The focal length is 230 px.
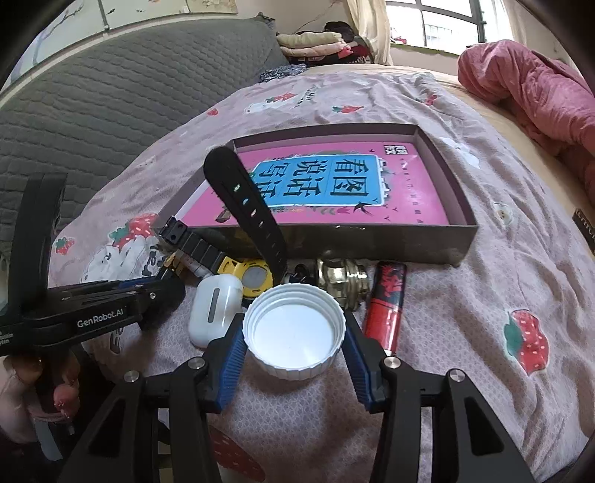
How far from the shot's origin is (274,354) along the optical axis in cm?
10.1

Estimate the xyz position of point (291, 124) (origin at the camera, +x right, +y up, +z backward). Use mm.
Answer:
(-7, 277, -408)

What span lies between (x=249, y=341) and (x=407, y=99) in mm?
639

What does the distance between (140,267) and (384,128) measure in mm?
374

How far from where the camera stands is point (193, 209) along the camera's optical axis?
10.47 inches

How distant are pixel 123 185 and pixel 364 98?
636 mm

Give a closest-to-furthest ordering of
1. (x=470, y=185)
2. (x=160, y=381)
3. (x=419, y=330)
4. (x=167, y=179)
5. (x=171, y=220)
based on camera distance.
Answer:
(x=160, y=381)
(x=419, y=330)
(x=171, y=220)
(x=470, y=185)
(x=167, y=179)

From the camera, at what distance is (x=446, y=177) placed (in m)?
0.180

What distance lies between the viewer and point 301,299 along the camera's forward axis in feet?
0.397

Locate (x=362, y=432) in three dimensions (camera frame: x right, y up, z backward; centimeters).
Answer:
(3.7, -9.6, -9.6)

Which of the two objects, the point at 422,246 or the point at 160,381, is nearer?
the point at 160,381

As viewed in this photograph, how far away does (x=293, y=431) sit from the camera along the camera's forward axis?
10.9 centimetres

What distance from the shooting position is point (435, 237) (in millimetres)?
137

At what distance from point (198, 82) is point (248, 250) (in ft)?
3.341

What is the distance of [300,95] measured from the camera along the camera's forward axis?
556mm

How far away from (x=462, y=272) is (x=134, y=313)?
230mm

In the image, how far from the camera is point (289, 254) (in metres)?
0.187

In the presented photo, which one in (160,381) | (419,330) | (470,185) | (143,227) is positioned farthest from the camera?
(143,227)

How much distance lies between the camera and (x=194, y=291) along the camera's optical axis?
0.193 metres

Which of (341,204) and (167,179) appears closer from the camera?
(341,204)

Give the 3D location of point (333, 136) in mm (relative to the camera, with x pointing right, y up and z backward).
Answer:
(57, 187, -306)

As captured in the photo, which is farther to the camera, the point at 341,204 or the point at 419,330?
the point at 341,204

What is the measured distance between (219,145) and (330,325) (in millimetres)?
442
